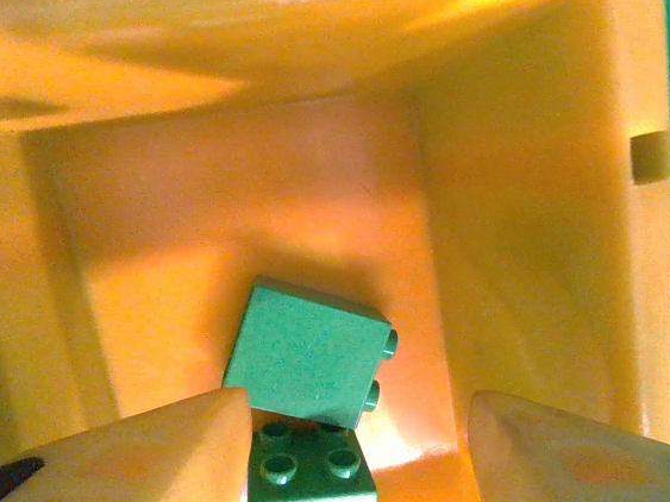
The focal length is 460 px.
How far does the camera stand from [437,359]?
144mm

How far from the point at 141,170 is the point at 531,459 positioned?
109 mm

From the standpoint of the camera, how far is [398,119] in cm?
12.9

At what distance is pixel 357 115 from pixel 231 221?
0.045 meters

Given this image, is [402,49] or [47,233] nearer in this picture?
[402,49]

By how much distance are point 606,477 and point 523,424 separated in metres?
0.015

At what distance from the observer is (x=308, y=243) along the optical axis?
13.1 cm

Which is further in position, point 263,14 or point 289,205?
point 289,205

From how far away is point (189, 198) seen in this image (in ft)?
0.407

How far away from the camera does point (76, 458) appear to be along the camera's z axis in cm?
6.5

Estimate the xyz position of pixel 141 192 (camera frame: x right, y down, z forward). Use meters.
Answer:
(-0.050, -0.015, 0.122)

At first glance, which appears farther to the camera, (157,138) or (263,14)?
(157,138)

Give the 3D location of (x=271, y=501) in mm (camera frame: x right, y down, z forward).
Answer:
(-14, 57, 106)

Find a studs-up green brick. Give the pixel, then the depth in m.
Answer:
(310, 483), 0.110 m

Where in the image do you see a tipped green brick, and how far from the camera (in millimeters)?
(310, 359), 120 millimeters

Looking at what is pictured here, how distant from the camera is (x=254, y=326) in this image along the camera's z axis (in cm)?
11.6

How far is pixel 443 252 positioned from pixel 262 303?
0.172 ft

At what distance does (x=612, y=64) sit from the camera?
64 millimetres

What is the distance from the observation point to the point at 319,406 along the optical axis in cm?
12.0
